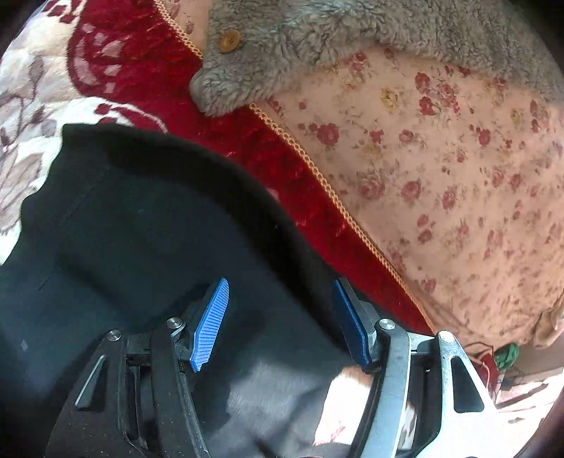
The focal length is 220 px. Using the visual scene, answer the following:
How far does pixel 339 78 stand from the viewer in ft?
0.569

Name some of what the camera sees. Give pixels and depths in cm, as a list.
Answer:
- black pants (141, 226): 12.1 cm

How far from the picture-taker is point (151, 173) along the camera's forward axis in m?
0.130

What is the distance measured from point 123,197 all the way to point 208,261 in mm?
75

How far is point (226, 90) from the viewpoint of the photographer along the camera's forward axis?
16.6cm

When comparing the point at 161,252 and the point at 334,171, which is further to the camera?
the point at 334,171

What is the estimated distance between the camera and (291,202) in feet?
0.698

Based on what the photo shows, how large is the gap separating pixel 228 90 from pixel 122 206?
0.447 ft

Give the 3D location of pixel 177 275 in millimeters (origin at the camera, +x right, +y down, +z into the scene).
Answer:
(-64, 28, 123)

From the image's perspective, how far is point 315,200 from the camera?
0.746 feet

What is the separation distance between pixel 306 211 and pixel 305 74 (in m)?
0.141

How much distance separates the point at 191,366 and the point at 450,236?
31.6cm

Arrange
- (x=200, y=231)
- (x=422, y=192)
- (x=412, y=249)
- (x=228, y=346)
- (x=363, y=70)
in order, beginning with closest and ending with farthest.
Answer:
(x=228, y=346)
(x=200, y=231)
(x=363, y=70)
(x=422, y=192)
(x=412, y=249)

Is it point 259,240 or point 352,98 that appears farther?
point 352,98

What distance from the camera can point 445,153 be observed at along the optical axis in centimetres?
18.8

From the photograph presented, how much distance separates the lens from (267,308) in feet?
0.461

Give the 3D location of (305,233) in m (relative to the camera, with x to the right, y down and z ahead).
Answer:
(0.026, 0.003, 0.218)

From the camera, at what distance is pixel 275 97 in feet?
0.640
